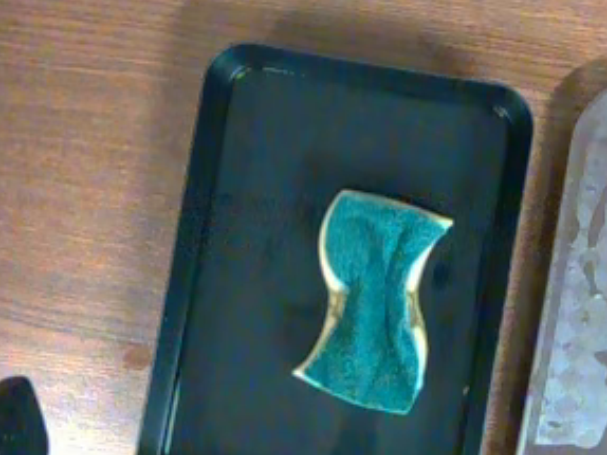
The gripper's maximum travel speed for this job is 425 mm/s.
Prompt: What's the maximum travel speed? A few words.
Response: 425 mm/s

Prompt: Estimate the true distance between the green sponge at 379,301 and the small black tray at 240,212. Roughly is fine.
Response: 10 cm

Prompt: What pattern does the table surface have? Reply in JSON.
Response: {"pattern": "wood grain"}

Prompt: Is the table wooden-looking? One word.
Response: Yes

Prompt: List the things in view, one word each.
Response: Sponge, tray, container, table

